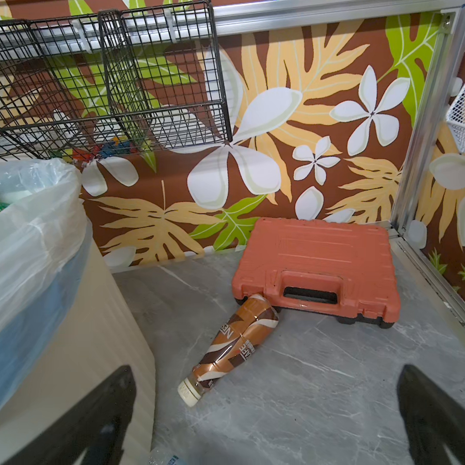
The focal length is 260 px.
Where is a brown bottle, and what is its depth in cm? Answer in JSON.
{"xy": [238, 342], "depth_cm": 36.3}
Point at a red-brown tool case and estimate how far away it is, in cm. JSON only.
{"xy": [318, 266], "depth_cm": 44.7}
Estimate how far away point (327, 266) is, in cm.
44.3
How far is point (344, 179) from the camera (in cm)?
55.5
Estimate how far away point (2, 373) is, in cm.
12.6
